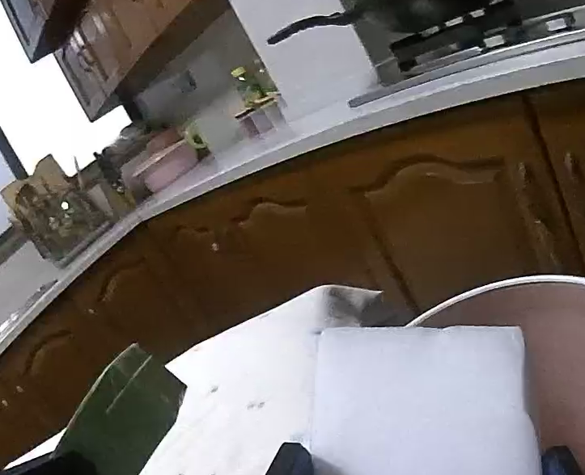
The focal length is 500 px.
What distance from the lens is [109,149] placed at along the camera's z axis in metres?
2.025

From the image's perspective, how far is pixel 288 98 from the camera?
133.2cm

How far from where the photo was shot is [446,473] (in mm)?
101

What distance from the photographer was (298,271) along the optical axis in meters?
1.190

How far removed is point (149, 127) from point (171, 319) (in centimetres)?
110.0

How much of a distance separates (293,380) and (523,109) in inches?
18.24

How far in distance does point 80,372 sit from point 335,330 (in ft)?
5.042

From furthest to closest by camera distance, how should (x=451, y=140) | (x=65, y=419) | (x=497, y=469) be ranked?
(x=65, y=419), (x=451, y=140), (x=497, y=469)

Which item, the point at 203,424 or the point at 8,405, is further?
the point at 8,405

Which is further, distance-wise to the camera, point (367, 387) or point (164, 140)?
point (164, 140)

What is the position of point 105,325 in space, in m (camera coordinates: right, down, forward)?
(-0.619, 0.258, 1.531)

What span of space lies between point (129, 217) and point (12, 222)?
549 millimetres

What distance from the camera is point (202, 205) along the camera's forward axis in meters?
1.326

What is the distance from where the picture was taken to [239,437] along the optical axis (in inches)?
14.91

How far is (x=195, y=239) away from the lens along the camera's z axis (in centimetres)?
145.7

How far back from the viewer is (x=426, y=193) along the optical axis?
0.796 m

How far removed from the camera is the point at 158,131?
2228mm

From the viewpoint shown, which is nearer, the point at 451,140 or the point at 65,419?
the point at 451,140

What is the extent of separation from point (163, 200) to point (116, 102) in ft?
3.133

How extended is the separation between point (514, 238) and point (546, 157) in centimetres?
15.9

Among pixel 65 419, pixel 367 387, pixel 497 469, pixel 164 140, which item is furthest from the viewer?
pixel 164 140

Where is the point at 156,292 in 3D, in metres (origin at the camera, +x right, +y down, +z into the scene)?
(-0.464, 0.167, 1.639)

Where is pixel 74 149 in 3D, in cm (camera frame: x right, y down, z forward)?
(-103.2, -43.5, 216.1)
